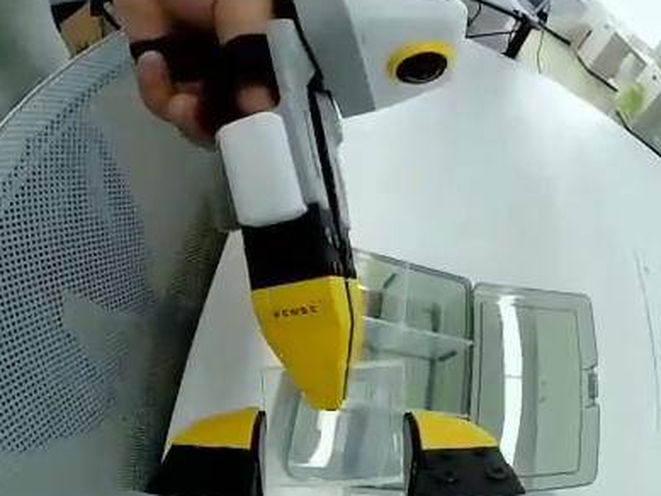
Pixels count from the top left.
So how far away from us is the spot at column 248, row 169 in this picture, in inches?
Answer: 3.8 in
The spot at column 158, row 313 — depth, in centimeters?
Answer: 25.9 cm
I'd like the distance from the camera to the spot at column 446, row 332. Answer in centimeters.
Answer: 28.1 cm
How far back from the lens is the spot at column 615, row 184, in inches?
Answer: 20.4 in
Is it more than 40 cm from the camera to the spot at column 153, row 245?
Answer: No
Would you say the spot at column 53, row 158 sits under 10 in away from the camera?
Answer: Yes
